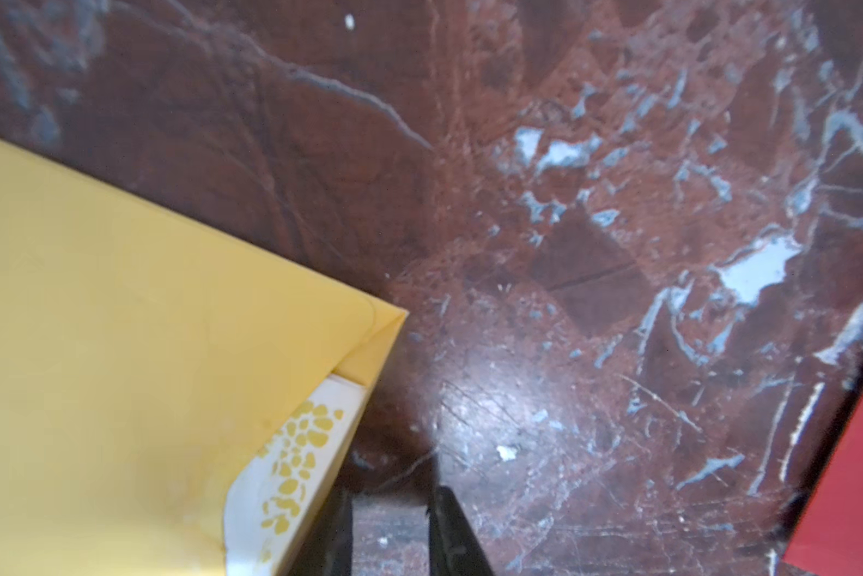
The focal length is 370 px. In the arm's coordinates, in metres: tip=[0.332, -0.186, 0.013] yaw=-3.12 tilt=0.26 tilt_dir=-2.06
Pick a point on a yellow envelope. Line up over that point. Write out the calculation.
Yellow envelope: pixel (100, 349)
Going straight down, the gripper lands at: (389, 497)
Gap right in the image ≈ -0.061 m
Gap up in the image ≈ 0.044 m
Image right, in the arm's axes = (cos(yaw), sin(yaw)) = (cos(-3.12), sin(-3.12)) = (-1.000, -0.022)
Image up, in the arm's axes = (-sin(yaw), cos(yaw)) = (0.022, -1.000)
Move = gap right × image right + gap up × image up = -0.061 × (-1.000, -0.022) + 0.044 × (0.022, -1.000) = (0.062, -0.043) m
New position = tip + move = (0.332, -0.186) + (0.062, -0.043) = (0.394, -0.229) m
Distance to move = √(0.062² + (-0.043)²) = 0.075 m
Lined up before moving (within 0.02 m)? 0.075 ≥ 0.02, so no
